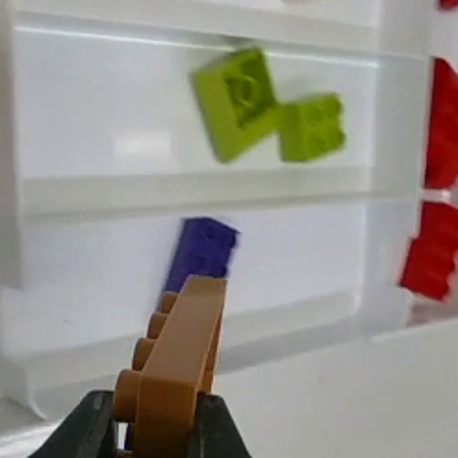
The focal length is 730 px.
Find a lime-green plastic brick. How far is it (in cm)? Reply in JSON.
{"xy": [236, 95], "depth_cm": 34.6}
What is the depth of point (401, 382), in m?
0.533
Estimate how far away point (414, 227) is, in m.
0.449
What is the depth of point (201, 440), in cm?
11.4
